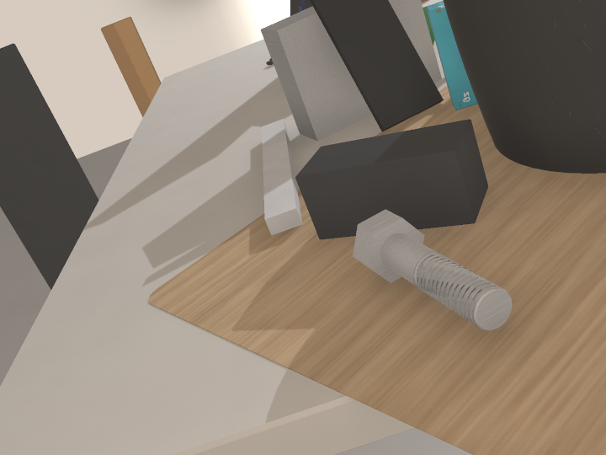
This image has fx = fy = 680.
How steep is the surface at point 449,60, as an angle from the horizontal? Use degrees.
90

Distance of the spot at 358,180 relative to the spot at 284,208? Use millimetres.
83

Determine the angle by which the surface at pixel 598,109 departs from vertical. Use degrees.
5

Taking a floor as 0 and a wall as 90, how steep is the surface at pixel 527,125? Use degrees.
84

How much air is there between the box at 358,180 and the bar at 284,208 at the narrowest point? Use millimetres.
24

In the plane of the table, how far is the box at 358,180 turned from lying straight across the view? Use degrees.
24

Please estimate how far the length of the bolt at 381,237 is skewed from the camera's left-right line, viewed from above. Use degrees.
66

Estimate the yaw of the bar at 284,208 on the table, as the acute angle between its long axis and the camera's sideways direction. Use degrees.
86

